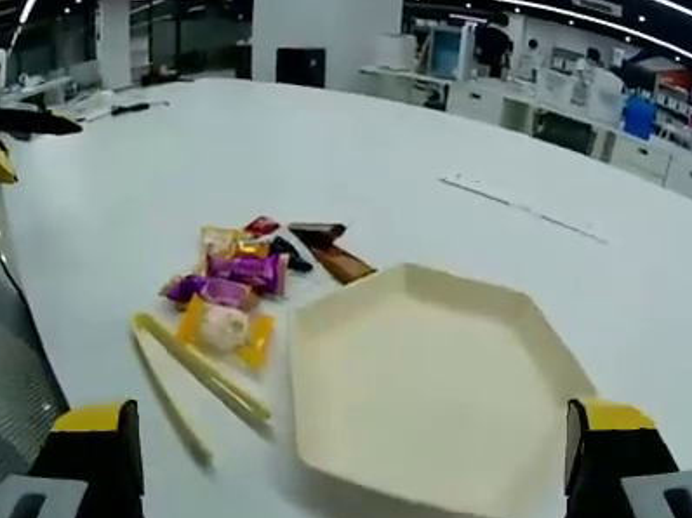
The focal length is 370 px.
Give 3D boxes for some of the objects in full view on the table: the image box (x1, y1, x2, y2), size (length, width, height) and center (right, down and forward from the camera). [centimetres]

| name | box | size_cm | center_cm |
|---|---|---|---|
| orange wrapped candy | [177, 296, 275, 372] | [6.6, 4.9, 2.1] | [-8.8, 5.5, 26.1] |

